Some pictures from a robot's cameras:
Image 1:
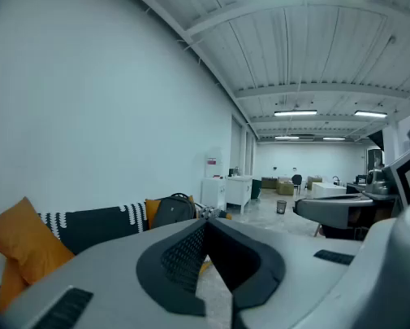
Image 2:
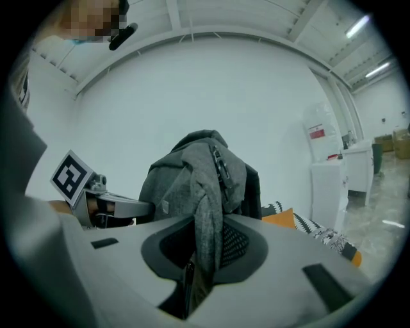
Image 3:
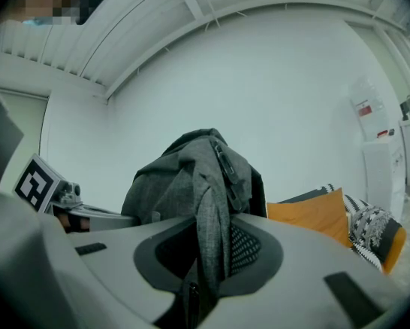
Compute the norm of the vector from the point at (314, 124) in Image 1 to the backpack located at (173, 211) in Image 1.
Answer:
~5.69 meters
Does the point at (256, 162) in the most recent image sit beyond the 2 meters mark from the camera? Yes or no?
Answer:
No.
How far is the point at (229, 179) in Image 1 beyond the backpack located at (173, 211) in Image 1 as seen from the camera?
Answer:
1.97 meters.
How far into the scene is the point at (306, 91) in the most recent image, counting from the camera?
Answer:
0.64 meters or so.
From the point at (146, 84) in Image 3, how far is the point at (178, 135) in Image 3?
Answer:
It comes to 1.00 meters.
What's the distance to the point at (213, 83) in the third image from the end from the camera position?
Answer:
Around 2.21 meters.
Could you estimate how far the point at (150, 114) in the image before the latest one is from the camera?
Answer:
Maybe 0.71 meters.
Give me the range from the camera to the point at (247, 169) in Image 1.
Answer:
Its depth is about 4.98 meters.
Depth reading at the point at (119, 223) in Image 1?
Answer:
Approximately 0.85 meters.
